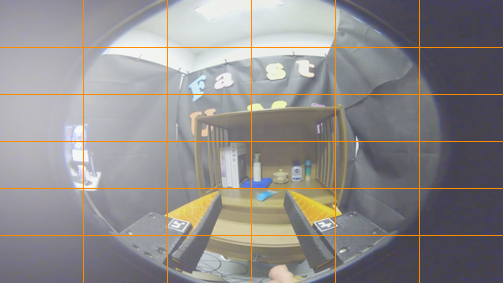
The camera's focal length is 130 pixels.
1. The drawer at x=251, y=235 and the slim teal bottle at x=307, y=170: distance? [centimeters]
50.4 cm
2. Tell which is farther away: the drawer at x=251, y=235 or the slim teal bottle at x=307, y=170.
the slim teal bottle
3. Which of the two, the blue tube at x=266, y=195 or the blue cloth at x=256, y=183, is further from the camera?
the blue cloth
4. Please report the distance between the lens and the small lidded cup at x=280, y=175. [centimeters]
64.6 cm
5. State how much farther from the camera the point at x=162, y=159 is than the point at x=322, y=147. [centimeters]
37.9 cm
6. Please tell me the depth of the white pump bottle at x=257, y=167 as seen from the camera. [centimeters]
70.6 cm
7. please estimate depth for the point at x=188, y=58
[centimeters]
169.3 cm
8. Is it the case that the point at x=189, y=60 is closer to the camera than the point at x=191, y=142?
no
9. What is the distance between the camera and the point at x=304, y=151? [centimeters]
69.8 cm
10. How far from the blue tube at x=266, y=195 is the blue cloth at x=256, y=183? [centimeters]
17.2 cm
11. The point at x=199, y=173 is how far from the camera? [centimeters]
44.4 cm
